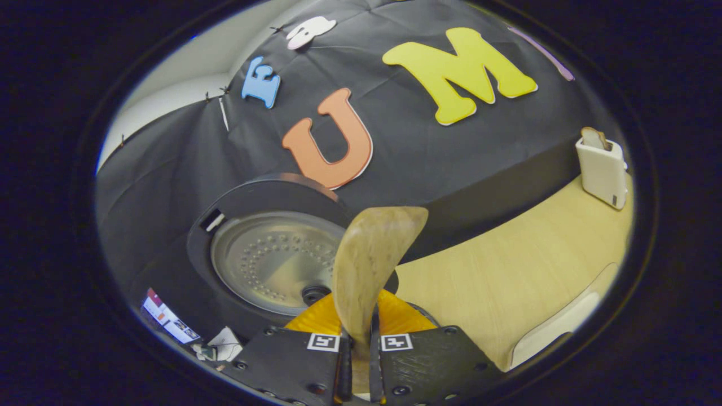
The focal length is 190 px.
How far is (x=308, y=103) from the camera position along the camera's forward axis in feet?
1.73

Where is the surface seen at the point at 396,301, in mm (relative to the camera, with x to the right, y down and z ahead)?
(27, 62, 112)

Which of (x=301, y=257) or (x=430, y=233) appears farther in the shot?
(x=430, y=233)

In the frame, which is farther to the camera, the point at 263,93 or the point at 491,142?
the point at 263,93

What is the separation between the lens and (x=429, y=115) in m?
0.40

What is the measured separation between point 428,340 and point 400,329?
0.070ft

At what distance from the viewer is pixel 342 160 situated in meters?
0.57

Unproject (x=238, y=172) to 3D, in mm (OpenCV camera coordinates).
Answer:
(-575, -261, 742)

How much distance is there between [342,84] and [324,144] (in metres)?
0.25

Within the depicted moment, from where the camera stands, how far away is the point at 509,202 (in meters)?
0.41

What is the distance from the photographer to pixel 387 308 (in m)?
0.10

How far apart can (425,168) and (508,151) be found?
0.26 metres

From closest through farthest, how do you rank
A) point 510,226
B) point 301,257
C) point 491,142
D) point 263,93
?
point 301,257 → point 491,142 → point 510,226 → point 263,93

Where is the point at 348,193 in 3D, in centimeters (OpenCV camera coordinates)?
(-2.7, -10.1, 62.5)

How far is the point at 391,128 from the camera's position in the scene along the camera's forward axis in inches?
18.22

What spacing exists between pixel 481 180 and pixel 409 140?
0.24 m

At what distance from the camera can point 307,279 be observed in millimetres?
189

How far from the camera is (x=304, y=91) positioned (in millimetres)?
508

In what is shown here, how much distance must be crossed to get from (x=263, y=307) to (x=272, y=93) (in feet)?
2.82

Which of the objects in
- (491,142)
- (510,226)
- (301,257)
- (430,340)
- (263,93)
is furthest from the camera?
(263,93)

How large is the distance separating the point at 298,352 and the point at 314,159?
651 millimetres

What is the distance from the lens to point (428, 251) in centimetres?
61.6

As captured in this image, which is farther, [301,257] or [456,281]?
[456,281]
